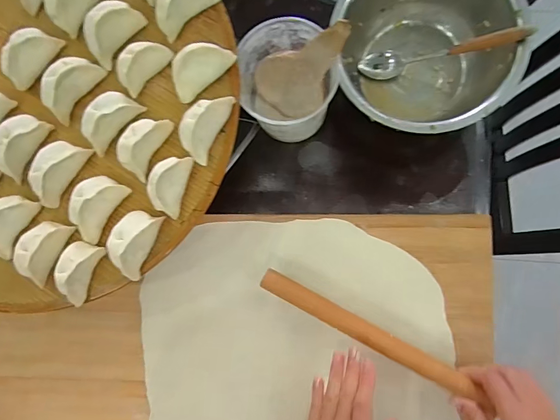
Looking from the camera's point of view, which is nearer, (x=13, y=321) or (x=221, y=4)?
(x=221, y=4)

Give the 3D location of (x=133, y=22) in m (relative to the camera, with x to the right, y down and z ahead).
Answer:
(-0.150, -0.191, 0.411)

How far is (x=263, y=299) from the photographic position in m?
0.474

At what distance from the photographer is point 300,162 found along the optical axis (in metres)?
0.516

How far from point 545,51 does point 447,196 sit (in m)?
0.267

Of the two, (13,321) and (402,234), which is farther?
(13,321)

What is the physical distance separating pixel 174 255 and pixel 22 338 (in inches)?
9.77

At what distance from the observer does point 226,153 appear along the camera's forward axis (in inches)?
15.74

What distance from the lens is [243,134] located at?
1.705 feet

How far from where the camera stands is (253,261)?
1.566ft

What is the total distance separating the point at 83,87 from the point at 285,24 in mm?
225

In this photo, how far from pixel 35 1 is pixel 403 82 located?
434mm

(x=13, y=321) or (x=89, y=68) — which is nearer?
(x=89, y=68)

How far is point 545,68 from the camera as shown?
554mm

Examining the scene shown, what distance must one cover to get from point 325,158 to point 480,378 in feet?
1.034

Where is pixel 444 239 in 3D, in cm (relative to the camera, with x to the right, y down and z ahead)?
(19.8, 3.7, 45.3)

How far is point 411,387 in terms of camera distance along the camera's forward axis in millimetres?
453

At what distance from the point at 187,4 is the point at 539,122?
0.521 metres

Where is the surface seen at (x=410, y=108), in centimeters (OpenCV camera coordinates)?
(17.0, -13.0, 50.8)

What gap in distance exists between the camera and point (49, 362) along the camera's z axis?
506 mm

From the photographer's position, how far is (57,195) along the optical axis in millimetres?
400
